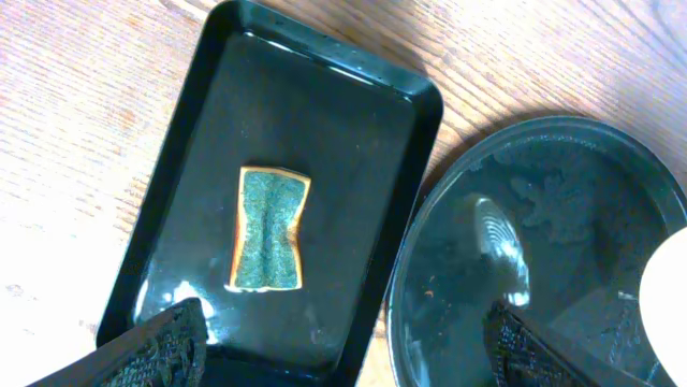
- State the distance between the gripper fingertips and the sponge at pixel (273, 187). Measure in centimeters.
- I estimate 18 centimeters.
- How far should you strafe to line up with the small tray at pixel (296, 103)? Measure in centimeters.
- Looks like 4 centimeters left.
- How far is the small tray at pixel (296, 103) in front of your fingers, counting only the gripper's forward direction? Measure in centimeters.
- 22 centimeters.
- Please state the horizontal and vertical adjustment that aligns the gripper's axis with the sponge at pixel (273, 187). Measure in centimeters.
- The gripper should go 5 centimeters left and 4 centimeters down.
